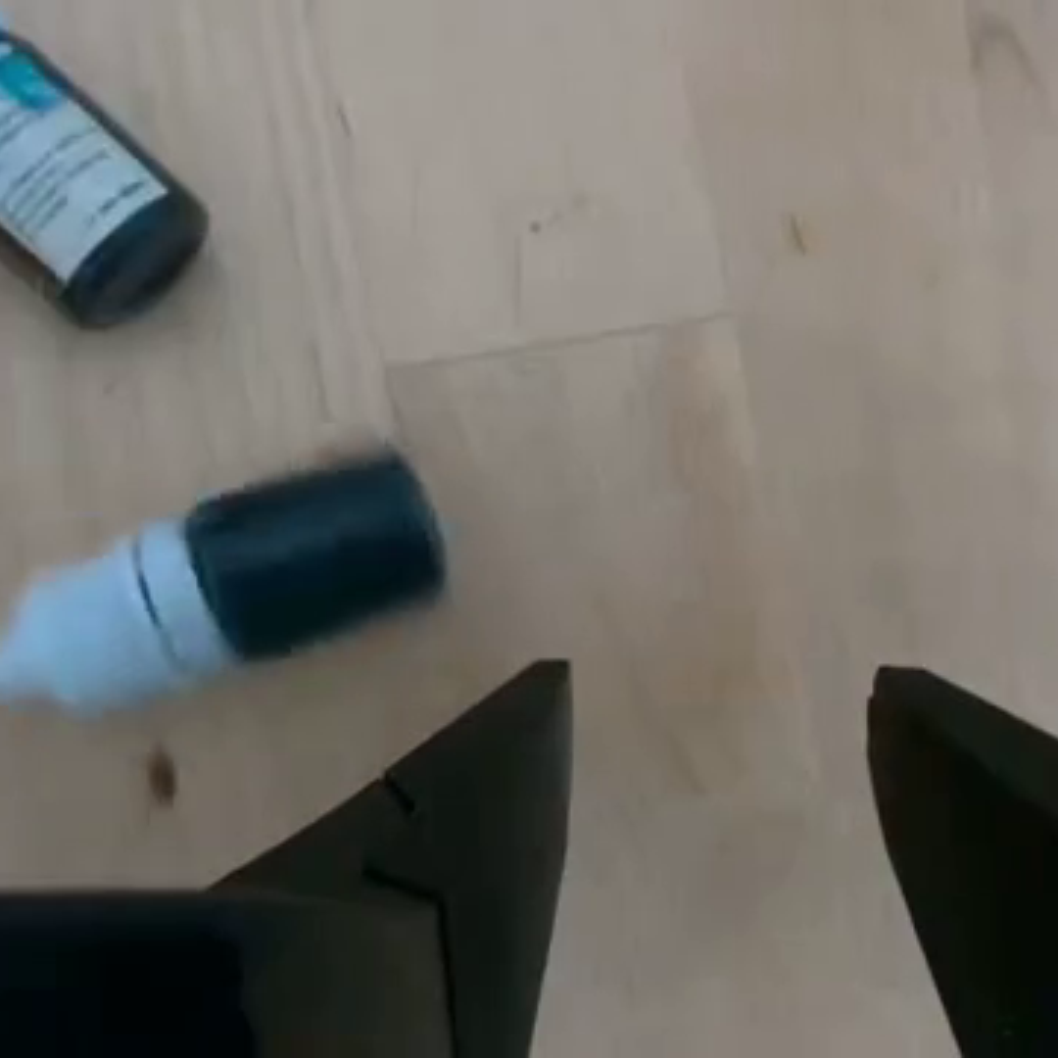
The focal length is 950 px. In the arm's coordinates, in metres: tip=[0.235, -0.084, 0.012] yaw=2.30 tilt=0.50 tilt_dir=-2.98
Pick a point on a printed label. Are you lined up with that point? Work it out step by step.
Printed label: pixel (22, 148)
Spot straight below the gripper: (671, 684)
Gap right in the image ≈ -0.071 m
Gap up in the image ≈ 0.053 m
Image right, in the arm's axes = (cos(yaw), sin(yaw)) = (cos(2.30), sin(2.30)) = (-0.666, 0.746)
Image up, in the arm's axes = (-sin(yaw), cos(yaw)) = (-0.746, -0.666)
Move = gap right × image right + gap up × image up = -0.071 × (-0.666, 0.746) + 0.053 × (-0.746, -0.666) = (0.008, -0.088) m
New position = tip + move = (0.235, -0.084) + (0.008, -0.088) = (0.243, -0.172) m
Distance to move = √(0.008² + (-0.088)²) = 0.088 m
Lined up (within 0.02 m)? 0.088 ≥ 0.02, so no
